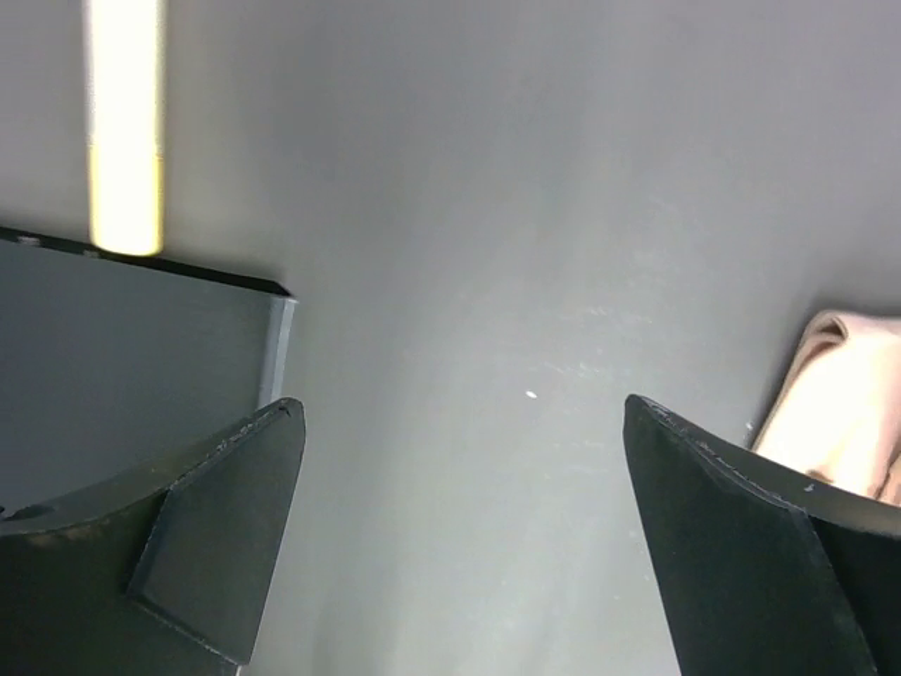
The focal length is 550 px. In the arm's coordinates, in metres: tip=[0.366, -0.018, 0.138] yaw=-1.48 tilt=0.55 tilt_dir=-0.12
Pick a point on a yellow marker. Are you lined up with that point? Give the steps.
Yellow marker: at (123, 28)
Going straight down, the gripper lands at: (432, 296)
Error right in the picture ≈ -0.111 m
Error up in the picture ≈ 0.109 m
Picture right, in the arm's axes = (cos(yaw), sin(yaw)) = (cos(-1.48), sin(-1.48)) = (0.091, -0.996)
Picture up, in the arm's axes = (-sin(yaw), cos(yaw)) = (0.996, 0.091)
Move = error right × picture right + error up × picture up = -0.111 × (0.091, -0.996) + 0.109 × (0.996, 0.091) = (0.098, 0.120) m
Target = tip + move = (0.366, -0.018) + (0.098, 0.120) = (0.464, 0.102) m
Distance to move = √(0.098² + 0.120²) = 0.155 m
Lined up (within 0.02 m)? 0.155 ≥ 0.02, so no
